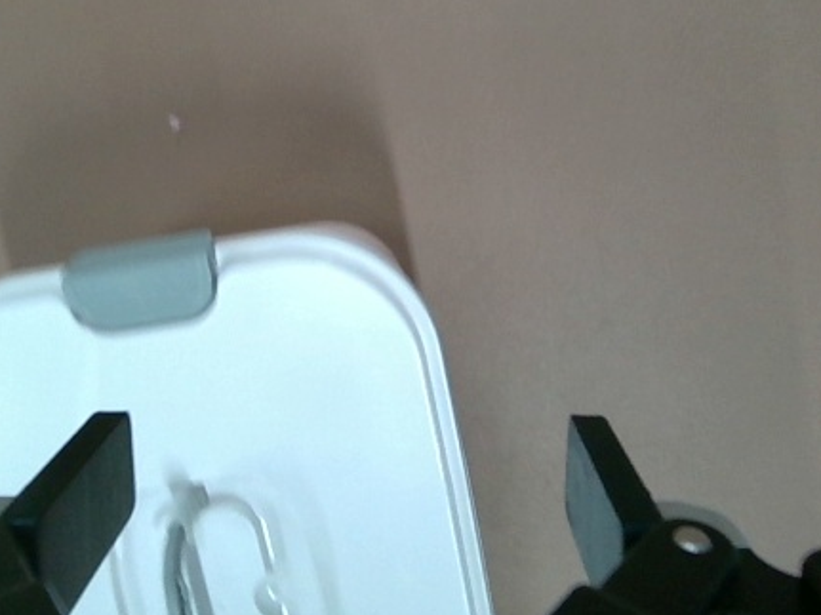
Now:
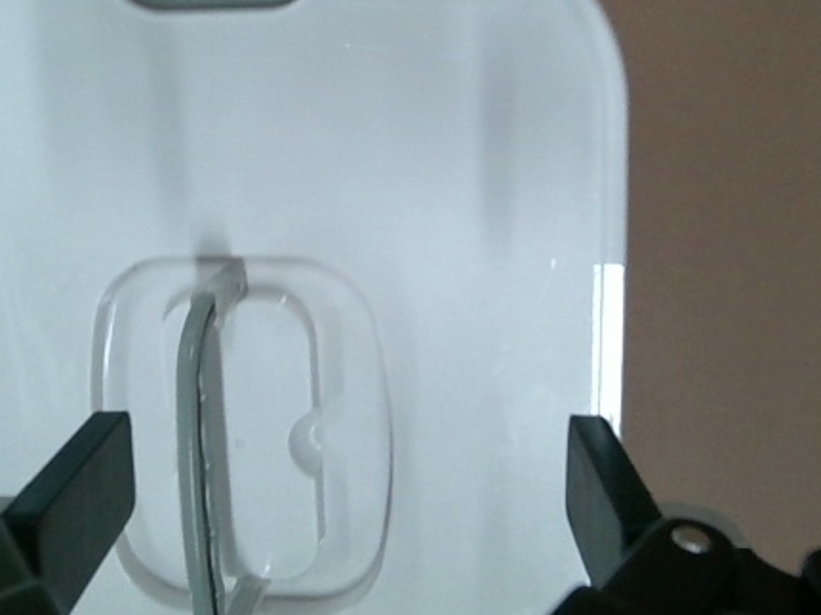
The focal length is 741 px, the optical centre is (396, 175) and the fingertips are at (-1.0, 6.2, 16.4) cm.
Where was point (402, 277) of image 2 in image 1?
[312, 481]
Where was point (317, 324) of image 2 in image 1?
[260, 517]
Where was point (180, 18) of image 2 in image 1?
[128, 337]
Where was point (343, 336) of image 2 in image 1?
[280, 523]
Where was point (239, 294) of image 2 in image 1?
[202, 506]
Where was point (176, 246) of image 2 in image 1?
[153, 480]
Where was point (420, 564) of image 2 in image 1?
out of view
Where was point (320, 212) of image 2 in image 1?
[248, 446]
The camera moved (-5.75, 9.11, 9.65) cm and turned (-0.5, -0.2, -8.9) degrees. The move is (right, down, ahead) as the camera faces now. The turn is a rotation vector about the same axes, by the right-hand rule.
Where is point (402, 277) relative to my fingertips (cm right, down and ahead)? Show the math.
In image 1: (312, 481)
Lens distortion: small
Corrected for the turn = (312, 481) rotated by (0.5, 0.2, 8.9) degrees = (269, 457)
Disparity in y = 457 - 277 = 180 px
Pixels from centre = 457 - 175 = 282 px
Depth = (focal length × move down - pixels from centre × move ahead) / disparity = (741 × 9.11 - 282 × 9.65) / 180 = (6750.51 - 2721.3) / 180 = 4029.21 / 180 = 22.4 cm
Right of the camera = (x - centre x) × depth / focal length = (402 - 396) × 22.4 / 741 = 0.2 cm
Down from the camera = (y - centre y) × depth / focal length = (277 - 175) × 22.4 / 741 = 3.1 cm
Offset = (right, down, depth) - fingertips = (0.2, 3.1, 22.4) - (-1.0, 6.2, 16.4) = (1.2, -3.1, 6.0) cm
Between the fingers? no
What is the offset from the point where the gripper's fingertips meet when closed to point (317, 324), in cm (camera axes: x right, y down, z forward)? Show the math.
In image 1: (260, 517)
Lens distortion: small
Corrected for the turn = (260, 517) rotated by (0.5, 0.2, 8.9) degrees = (213, 484)
Disparity in y = 484 - 324 = 160 px
Pixels from centre = 484 - 175 = 309 px
Depth = (focal length × move down - pixels from centre × move ahead) / disparity = (741 × 9.11 - 309 × 9.65) / 160 = (6750.51 - 2981.85) / 160 = 3768.66 / 160 = 23.6 cm
Right of the camera = (x - centre x) × depth / focal length = (317 - 396) × 23.6 / 741 = -2.5 cm
Down from the camera = (y - centre y) × depth / focal length = (324 - 175) × 23.6 / 741 = 4.7 cm
Offset = (right, down, depth) - fingertips = (-2.5, 4.7, 23.6) - (-1.0, 6.2, 16.4) = (-1.5, -1.5, 7.2) cm
Between the fingers? no
